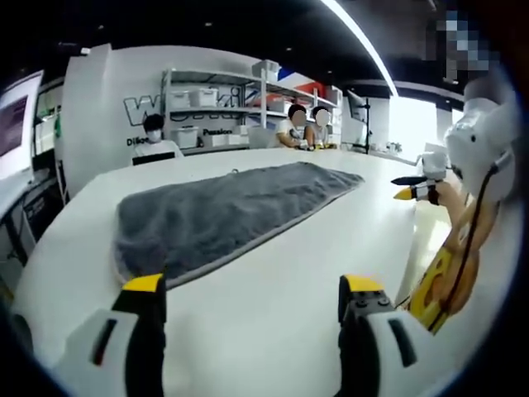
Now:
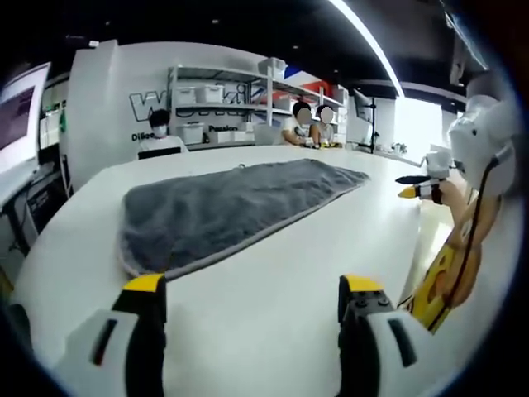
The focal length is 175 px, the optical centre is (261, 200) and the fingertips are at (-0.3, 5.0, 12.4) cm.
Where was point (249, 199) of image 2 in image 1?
[241, 207]
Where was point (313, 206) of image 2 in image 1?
[306, 212]
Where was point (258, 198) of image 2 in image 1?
[250, 205]
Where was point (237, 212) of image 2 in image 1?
[230, 221]
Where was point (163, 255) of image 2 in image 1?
[157, 267]
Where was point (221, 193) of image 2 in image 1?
[214, 200]
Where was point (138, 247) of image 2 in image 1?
[132, 258]
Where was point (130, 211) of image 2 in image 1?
[123, 221]
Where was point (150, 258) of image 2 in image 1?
[143, 268]
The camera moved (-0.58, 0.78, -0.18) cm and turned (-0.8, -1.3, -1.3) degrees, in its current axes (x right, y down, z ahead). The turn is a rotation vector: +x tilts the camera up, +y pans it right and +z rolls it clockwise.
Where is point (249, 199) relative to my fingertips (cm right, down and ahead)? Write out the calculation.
Match in image 1: (241, 207)
Lens distortion: small
Corrected for the turn = (241, 207) rotated by (0.8, 1.3, 1.3) degrees = (245, 204)
Parallax in y = 204 - 199 = 5 px, too small to triangulate
Depth: about 31.8 cm
Right of the camera = (x - centre x) * depth / focal length = (249 - 261) * 31.8 / 175 = -2.2 cm
Down from the camera = (y - centre y) * depth / focal length = (199 - 200) * 31.8 / 175 = -0.2 cm
Offset = (right, down, depth) - fingertips = (-2.2, -0.2, 31.8) - (-0.3, 5.0, 12.4) = (-1.9, -5.2, 19.4) cm
If I closed now, would that point be between the fingertips? no
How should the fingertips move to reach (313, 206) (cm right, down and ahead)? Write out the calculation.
Match in image 1: (306, 212)
Lens distortion: small
Corrected for the turn = (306, 212) rotated by (0.8, 1.3, 1.3) degrees = (310, 211)
Parallax in y = 211 - 206 = 5 px, too small to triangulate
Depth: about 31.6 cm
Right of the camera: about 9.7 cm
Down from the camera: about 1.2 cm
Offset = (right, down, depth) - fingertips = (9.7, 1.2, 31.6) - (-0.3, 5.0, 12.4) = (10.0, -3.8, 19.2) cm
If I closed now, would that point be between the fingertips? no
